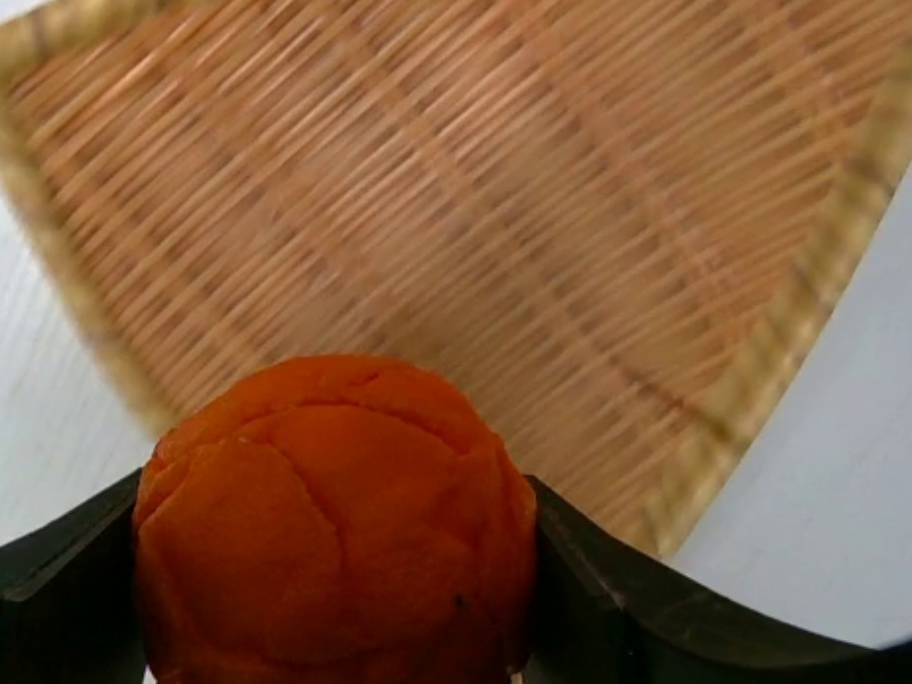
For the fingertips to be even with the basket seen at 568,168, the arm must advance 10 cm.
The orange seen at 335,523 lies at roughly 10 cm from the camera.
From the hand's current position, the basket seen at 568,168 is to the right.
